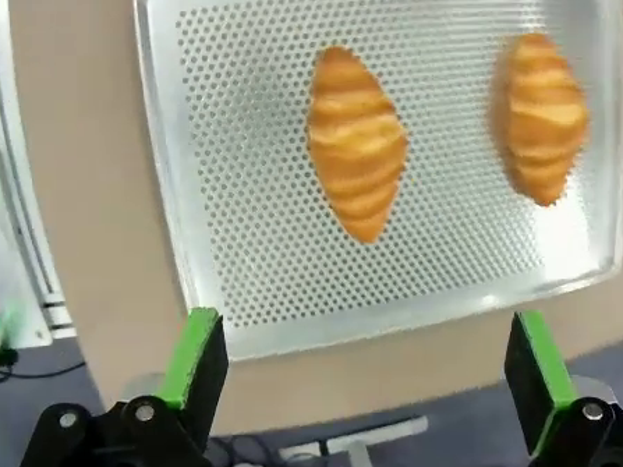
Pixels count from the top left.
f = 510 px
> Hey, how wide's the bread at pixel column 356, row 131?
about 6.8 cm
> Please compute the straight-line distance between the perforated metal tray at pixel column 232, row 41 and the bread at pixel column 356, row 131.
about 11.5 cm
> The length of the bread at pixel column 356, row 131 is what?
about 12.8 cm
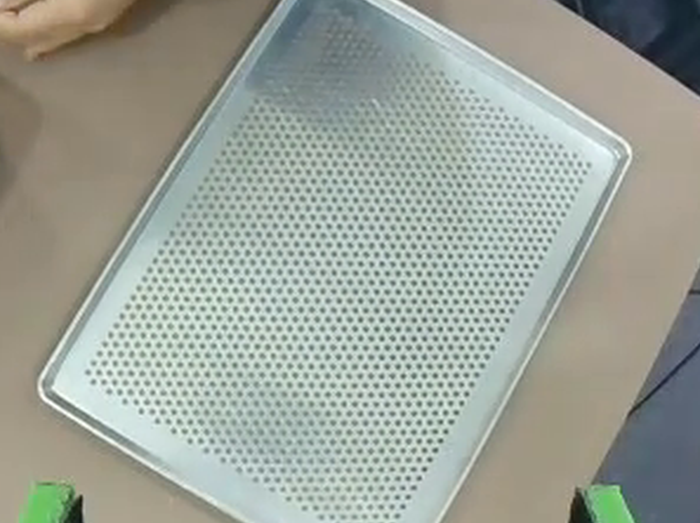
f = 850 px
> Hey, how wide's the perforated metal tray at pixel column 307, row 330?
about 30.8 cm
